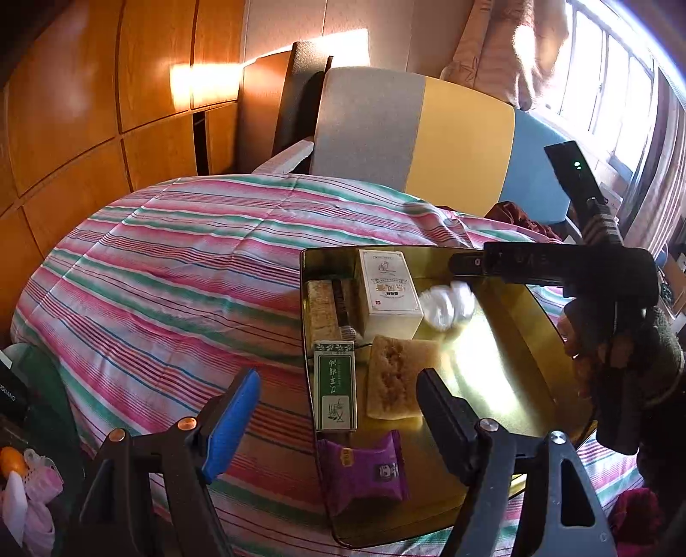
How far away from the viewer does the purple packet near [365, 471] sit?
Options: 143 millimetres | 95 millimetres | 215 millimetres
143 millimetres
Roughly how far is the tan sponge near [399, 377] from the white box near [388, 291] in the actual scene?
Options: 142 millimetres | 82 millimetres | 246 millimetres
82 millimetres
The green box near [335, 386] is how far from the camera?
Options: 332 millimetres | 184 millimetres
184 millimetres
Is the separation between the tan sponge near [399, 377] and the camera under 100 millimetres?
Options: Yes | No
No
